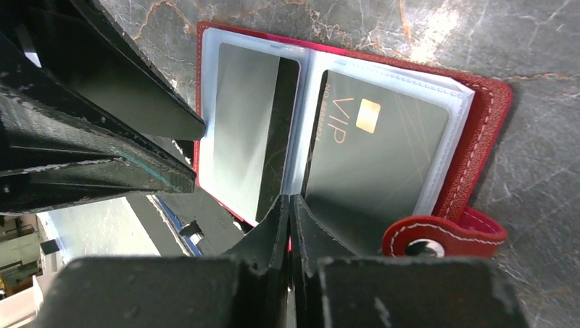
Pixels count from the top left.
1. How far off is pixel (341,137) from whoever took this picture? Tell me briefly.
Looks like 125 millimeters.
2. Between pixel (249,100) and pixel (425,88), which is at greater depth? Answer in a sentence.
The farther one is pixel (249,100).
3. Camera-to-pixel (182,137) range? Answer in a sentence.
That's 183 millimeters.
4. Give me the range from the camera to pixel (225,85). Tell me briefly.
Estimated at 165 millimeters.
